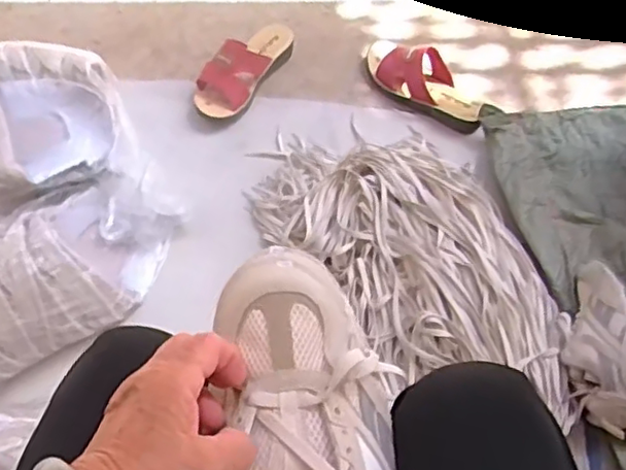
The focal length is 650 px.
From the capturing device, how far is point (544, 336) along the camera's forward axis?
32.48 inches

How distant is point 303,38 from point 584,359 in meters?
0.719

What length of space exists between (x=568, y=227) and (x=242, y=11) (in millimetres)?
706

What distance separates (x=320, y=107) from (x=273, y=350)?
2.480 ft

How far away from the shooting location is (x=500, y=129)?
1.037 meters

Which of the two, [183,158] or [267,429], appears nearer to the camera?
[267,429]

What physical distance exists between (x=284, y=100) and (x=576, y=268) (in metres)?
0.532

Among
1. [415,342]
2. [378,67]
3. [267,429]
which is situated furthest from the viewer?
[378,67]

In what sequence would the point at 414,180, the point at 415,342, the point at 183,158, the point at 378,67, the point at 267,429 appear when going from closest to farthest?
the point at 267,429 → the point at 415,342 → the point at 414,180 → the point at 183,158 → the point at 378,67

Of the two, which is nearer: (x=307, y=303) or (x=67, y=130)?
(x=307, y=303)

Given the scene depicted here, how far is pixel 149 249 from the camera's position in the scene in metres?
0.919

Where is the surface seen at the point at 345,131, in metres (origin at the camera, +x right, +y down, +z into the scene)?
(0.053, -0.168, 1.060)

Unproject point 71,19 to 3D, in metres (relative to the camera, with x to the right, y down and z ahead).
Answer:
(-0.438, -0.392, 1.184)

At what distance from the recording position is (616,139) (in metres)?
1.093

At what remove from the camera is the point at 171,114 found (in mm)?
1057

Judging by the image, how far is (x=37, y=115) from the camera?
2.844ft

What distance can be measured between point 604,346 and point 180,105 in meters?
0.722

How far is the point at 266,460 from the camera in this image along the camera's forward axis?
36.3cm

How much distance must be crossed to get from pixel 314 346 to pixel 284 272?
0.049 meters

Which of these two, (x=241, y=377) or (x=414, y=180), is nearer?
(x=241, y=377)

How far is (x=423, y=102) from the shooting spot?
108.9cm

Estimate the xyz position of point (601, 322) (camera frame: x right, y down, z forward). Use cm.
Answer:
(35.8, 10.8, 80.8)

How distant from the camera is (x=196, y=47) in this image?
1.159 m
